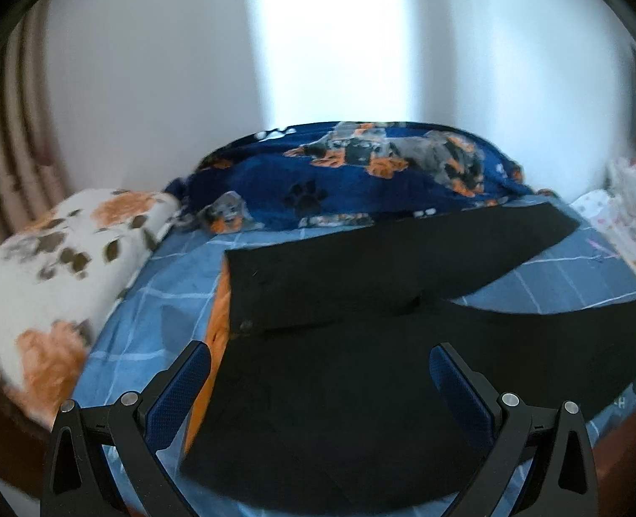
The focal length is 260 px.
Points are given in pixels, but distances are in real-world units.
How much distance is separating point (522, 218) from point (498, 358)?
1.308 feet

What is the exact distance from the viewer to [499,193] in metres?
0.491

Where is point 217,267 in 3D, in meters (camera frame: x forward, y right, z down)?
(0.415, -0.170, 0.014)

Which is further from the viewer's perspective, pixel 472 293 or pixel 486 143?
pixel 486 143

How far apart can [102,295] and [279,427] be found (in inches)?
15.25

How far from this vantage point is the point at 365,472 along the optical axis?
0.156 meters

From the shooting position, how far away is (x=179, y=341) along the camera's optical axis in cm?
28.4

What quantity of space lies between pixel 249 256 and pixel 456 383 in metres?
0.364

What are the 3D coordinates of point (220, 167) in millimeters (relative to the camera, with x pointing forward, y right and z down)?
(546, -226, -212)

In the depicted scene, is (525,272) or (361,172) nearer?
(525,272)

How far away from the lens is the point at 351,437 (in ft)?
0.586

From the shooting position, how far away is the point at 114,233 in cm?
40.8

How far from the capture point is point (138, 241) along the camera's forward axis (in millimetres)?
437

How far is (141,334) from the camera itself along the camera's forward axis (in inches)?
11.78

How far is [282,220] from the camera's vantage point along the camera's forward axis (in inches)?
18.54

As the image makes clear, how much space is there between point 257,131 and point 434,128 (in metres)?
0.422
